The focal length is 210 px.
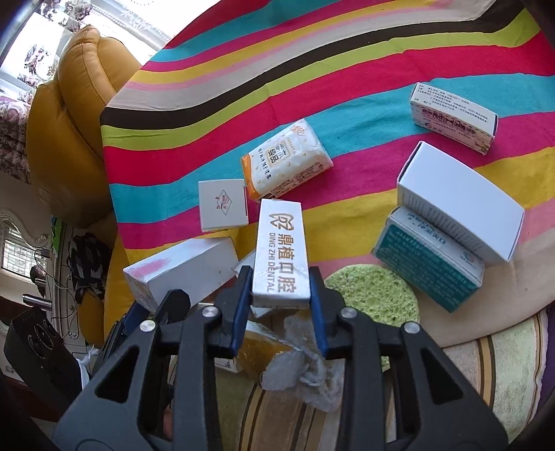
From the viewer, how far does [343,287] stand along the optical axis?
13.0cm

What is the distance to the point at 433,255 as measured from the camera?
0.091m

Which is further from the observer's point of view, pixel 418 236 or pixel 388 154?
pixel 388 154

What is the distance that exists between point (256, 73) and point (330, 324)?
372 mm

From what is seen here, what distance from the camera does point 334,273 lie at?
0.448 feet

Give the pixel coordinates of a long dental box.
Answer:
[281,253]

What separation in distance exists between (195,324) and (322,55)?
33.2cm

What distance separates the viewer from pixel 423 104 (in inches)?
4.56

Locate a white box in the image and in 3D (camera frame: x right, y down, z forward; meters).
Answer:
[458, 201], at (0.094, -0.008, 0.084)

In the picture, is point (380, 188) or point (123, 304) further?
point (123, 304)

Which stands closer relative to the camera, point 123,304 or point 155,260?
point 155,260

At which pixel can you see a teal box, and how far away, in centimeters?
(427, 271), 9.5 centimeters

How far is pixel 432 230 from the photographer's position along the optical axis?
99 mm

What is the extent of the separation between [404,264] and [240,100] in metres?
0.309

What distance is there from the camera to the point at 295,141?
170mm

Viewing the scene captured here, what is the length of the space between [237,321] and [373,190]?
0.437 ft

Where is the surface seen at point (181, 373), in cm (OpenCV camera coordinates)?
(-3.0, 4.7, 4.5)

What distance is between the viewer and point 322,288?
0.099 meters

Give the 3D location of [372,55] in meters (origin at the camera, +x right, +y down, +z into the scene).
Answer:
(0.115, -0.202, 0.193)

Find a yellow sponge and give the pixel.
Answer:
(373, 295)

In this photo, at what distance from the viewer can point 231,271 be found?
17.6 cm
